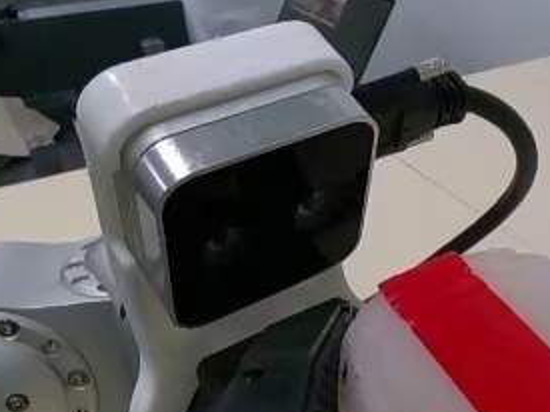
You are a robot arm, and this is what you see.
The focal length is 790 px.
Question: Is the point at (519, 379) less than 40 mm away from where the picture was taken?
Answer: No

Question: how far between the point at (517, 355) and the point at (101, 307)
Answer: About 144 mm

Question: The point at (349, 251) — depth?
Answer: About 161 mm

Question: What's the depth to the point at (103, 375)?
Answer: About 214 mm

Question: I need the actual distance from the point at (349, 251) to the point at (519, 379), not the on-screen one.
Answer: About 81 mm

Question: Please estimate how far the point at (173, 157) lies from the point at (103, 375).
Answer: About 103 mm

